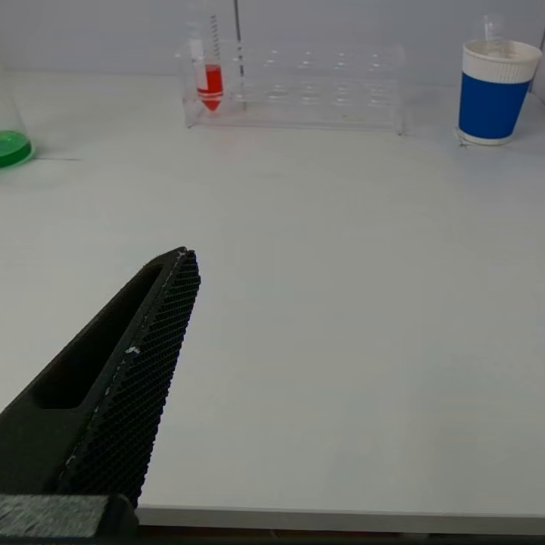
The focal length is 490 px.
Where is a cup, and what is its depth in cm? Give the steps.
Pixel: (499, 59)
Opposite edges: (495, 145), (503, 40)
Apparent span = sqrt((503 - 495)^2 + (145 - 40)^2) = 105 px
Physical span: about 10.9 cm
Depth = focal length * physical span / apparent span = 490 * 10.9 / 105 = 50.9 cm
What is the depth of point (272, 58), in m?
0.65
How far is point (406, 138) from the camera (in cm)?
53.1
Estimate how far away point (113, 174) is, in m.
0.45
